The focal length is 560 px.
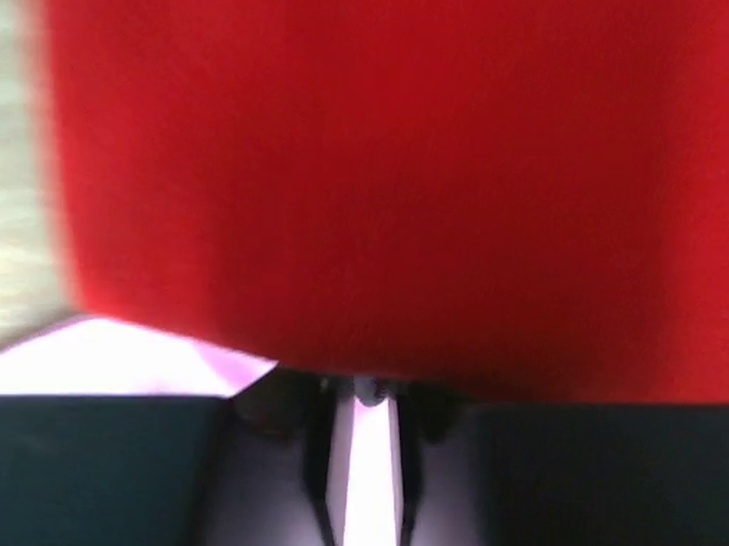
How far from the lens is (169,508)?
1.28 inches

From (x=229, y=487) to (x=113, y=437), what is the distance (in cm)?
1.1

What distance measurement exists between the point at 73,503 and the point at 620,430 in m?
0.033

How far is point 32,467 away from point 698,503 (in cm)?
3.8

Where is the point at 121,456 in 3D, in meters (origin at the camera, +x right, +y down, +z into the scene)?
(-0.014, 0.011, 0.034)

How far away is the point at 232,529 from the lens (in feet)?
0.144

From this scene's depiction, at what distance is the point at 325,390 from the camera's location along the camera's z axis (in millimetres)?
89

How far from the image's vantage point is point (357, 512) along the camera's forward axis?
0.647ft

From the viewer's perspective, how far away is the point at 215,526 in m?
0.039

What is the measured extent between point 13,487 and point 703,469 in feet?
0.131

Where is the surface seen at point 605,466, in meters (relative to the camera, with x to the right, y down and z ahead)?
(0.014, 0.011, 0.033)

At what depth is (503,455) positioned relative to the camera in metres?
0.033

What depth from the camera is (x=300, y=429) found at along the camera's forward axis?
6.7 cm

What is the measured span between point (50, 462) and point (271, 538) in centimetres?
3.0

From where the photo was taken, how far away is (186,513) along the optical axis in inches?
1.34

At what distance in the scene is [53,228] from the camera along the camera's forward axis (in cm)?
16.1

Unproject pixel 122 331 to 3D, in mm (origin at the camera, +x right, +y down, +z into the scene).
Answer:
(-73, 18, 172)
